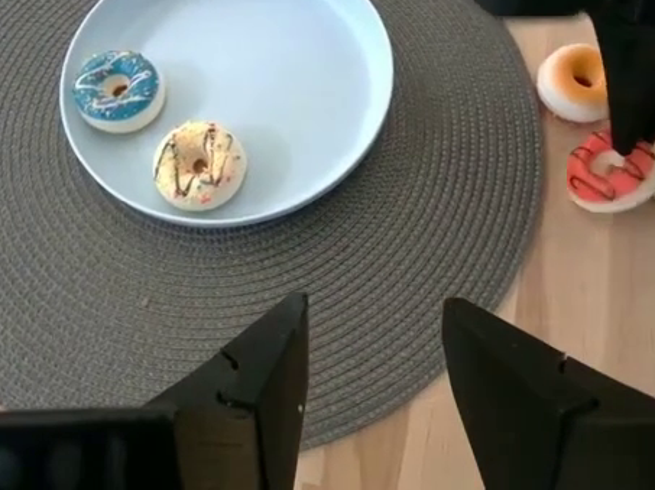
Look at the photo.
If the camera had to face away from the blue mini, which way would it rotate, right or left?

right

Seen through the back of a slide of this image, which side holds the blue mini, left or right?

right

